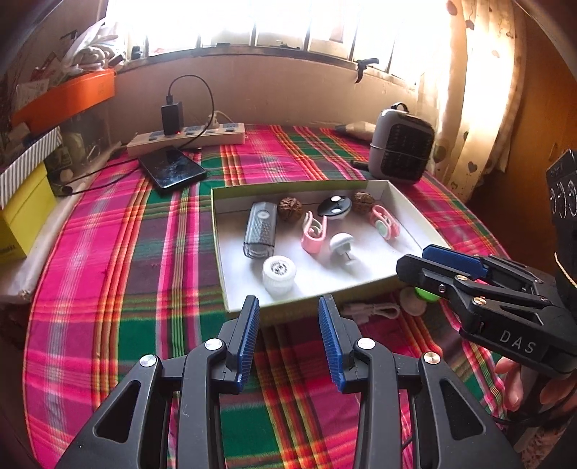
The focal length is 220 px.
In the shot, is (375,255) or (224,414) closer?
(224,414)

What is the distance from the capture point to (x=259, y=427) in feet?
0.36

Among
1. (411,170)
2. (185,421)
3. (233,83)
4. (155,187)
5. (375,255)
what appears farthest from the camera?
(233,83)

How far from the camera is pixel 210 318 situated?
0.538ft

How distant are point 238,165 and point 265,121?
292mm

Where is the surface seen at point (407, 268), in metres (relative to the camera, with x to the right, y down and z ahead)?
(0.079, 0.016, 0.131)

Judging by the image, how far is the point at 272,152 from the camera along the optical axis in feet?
1.29

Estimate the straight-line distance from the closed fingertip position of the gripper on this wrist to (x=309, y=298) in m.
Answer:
0.02

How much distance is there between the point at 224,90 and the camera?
451mm

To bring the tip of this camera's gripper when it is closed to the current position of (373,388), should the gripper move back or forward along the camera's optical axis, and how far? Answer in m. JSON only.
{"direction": "back", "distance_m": 0.076}

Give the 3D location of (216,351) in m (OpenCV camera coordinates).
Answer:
(-0.027, 0.040, 0.073)

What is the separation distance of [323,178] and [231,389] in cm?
32.9

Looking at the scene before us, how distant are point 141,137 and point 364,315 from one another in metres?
0.52

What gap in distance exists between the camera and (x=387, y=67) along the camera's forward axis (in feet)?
1.59

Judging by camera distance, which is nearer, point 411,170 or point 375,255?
point 375,255

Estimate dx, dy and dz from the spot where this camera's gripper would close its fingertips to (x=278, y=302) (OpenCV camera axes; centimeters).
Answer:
(-0.6, 0.3, 1.0)

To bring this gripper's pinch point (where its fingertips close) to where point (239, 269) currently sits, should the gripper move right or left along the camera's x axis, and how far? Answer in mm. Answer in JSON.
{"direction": "left", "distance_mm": 44}

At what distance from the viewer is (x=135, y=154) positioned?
350 millimetres

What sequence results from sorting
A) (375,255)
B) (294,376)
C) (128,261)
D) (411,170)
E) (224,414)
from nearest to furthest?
(224,414)
(294,376)
(128,261)
(375,255)
(411,170)

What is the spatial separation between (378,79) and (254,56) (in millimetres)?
376

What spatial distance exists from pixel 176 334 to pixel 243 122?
55.3cm

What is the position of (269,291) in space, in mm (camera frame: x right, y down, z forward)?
(-16, 39, 185)

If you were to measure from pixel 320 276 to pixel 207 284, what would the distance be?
0.340 feet

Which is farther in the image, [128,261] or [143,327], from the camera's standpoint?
[128,261]

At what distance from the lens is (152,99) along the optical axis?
0.40m

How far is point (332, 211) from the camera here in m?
0.25

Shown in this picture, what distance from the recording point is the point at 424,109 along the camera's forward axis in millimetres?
461
